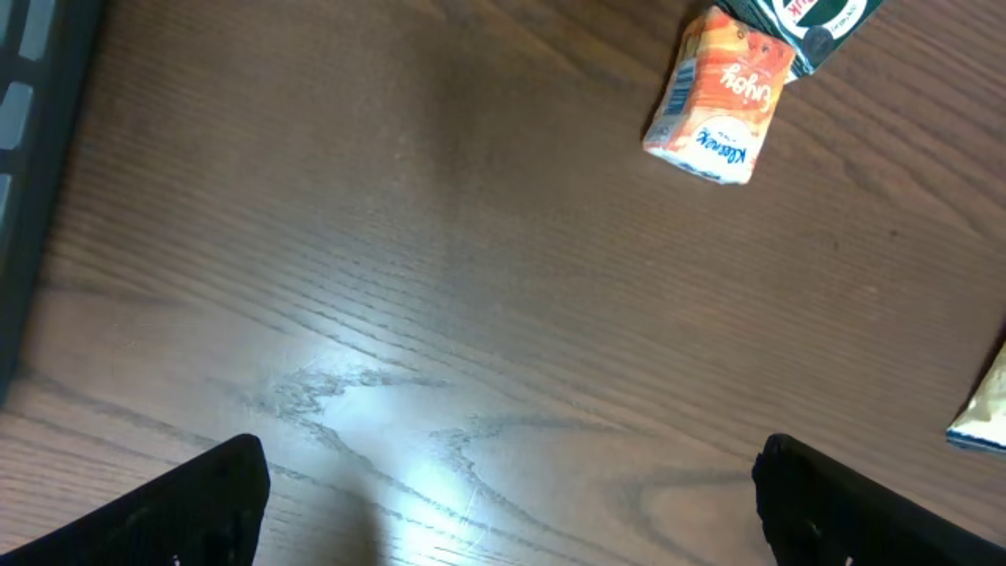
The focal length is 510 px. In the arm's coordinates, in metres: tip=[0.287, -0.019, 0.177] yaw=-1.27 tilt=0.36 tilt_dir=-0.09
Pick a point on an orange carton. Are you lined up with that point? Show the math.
Orange carton: at (708, 132)
Going straight down, the gripper lands at: (454, 305)
Error right in the image ≈ 0.122 m
Error up in the image ≈ 0.091 m
Image right, in the arm's axes = (cos(yaw), sin(yaw)) = (cos(-1.27), sin(-1.27)) = (0.296, -0.955)
Image up, in the arm's axes = (-sin(yaw), cos(yaw)) = (0.955, 0.296)
Move = error right × image right + error up × image up = 0.122 × (0.296, -0.955) + 0.091 × (0.955, 0.296) = (0.123, -0.090) m
Goal = tip + move = (0.287, -0.019) + (0.123, -0.090) = (0.410, -0.109) m
Length of the move = √(0.123² + (-0.090)²) = 0.152 m
Lined up (within 0.02 m)? 0.152 ≥ 0.02, so no
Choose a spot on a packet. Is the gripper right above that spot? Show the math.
Packet: at (815, 24)
Going straight down, the gripper lands at: (454, 305)
Error right in the image ≈ 0.178 m
Error up in the image ≈ 0.146 m
Image right, in the arm's axes = (cos(yaw), sin(yaw)) = (cos(-1.27), sin(-1.27)) = (0.296, -0.955)
Image up, in the arm's axes = (-sin(yaw), cos(yaw)) = (0.955, 0.296)
Move = error right × image right + error up × image up = 0.178 × (0.296, -0.955) + 0.146 × (0.955, 0.296) = (0.192, -0.127) m
Goal = tip + move = (0.287, -0.019) + (0.192, -0.127) = (0.479, -0.146) m
Length of the move = √(0.192² + (-0.127)²) = 0.230 m
Lined up (within 0.02 m)? 0.230 ≥ 0.02, so no
